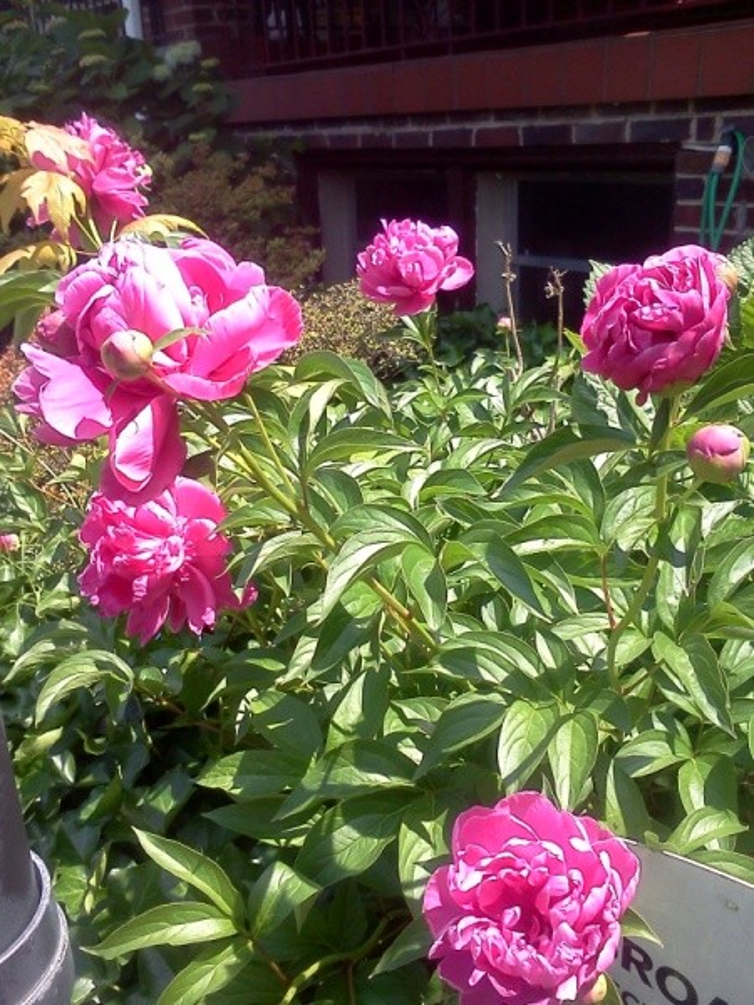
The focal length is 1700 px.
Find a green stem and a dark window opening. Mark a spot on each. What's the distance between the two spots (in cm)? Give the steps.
Green stem: pixel (661, 518), depth: about 180.6 cm
Dark window opening: pixel (583, 235), depth: about 377.3 cm
Gap across the image: about 63.1 cm
Depth gap = 377.3 - 180.6 = 196.7 cm
Straight-line distance = sqrt(gap across the image^2 + depth gap^2) = sqrt(63.1^2 + 196.7^2) = 206.6 cm
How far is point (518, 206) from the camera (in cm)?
388.5
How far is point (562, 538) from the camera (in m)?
1.872
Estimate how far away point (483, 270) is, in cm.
396.7
